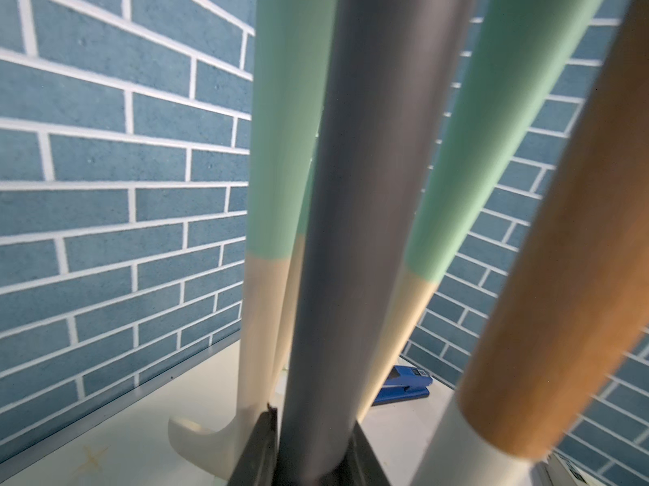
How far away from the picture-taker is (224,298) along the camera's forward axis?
0.42m

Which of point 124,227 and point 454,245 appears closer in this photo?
point 454,245

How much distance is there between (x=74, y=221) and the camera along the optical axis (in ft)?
0.73

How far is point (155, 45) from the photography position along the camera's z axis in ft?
0.76

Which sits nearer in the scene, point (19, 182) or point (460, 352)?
point (19, 182)

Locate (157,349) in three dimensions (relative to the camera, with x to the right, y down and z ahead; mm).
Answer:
(-229, 137, 347)

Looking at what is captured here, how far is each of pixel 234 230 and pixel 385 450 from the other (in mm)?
351

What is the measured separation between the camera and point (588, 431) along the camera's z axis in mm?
471

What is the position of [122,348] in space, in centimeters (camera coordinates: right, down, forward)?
(-24.4, 11.9, 30.3)

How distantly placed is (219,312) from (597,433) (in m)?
0.65

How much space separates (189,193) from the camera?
1.005 feet

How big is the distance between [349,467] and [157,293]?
1.074 ft

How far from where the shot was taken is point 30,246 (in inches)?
7.95

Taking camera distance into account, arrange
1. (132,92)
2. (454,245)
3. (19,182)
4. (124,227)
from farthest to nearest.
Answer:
1. (124,227)
2. (132,92)
3. (19,182)
4. (454,245)

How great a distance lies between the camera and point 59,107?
192 millimetres

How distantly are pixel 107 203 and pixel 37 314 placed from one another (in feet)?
0.36

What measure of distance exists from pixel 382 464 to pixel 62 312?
397 millimetres

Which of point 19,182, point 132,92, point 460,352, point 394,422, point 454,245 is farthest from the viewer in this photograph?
point 460,352

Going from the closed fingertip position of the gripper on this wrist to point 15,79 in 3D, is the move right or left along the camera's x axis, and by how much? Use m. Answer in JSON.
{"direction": "left", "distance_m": 0.197}

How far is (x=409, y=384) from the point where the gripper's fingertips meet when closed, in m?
0.42

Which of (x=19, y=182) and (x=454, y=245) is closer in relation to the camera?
(x=454, y=245)

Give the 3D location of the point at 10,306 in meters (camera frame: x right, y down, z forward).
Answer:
(-0.262, 0.049, 0.203)

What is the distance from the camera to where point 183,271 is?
1.108 feet

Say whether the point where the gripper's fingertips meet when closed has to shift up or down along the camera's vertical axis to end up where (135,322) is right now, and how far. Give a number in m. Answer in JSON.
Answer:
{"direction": "down", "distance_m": 0.034}

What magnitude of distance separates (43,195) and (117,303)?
0.415 feet

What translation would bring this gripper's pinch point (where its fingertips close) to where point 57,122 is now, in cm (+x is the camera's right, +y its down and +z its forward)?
(-19.2, -14.1, 10.2)

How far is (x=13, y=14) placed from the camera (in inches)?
6.40
